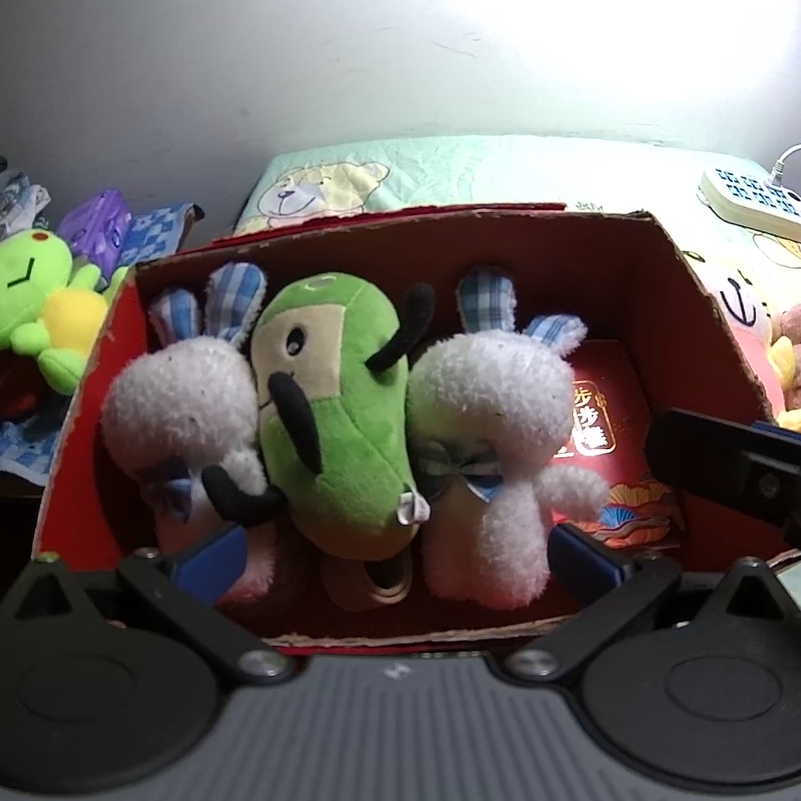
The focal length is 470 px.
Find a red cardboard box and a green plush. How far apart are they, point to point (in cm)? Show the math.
Red cardboard box: pixel (613, 271), depth ≈ 23.2 cm
Green plush: pixel (330, 349), depth ≈ 17.8 cm
Difference across the image ≈ 15.6 cm
Depth difference = 23.2 − 17.8 = 5.4 cm
Straight-line distance = √(difference across the image² + depth difference²) = √(15.6² + 5.4²) = 16.5 cm
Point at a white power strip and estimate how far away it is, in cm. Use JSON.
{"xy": [745, 200], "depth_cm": 38.6}
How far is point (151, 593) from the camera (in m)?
0.074
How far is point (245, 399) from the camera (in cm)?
18.0
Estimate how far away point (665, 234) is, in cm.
19.4
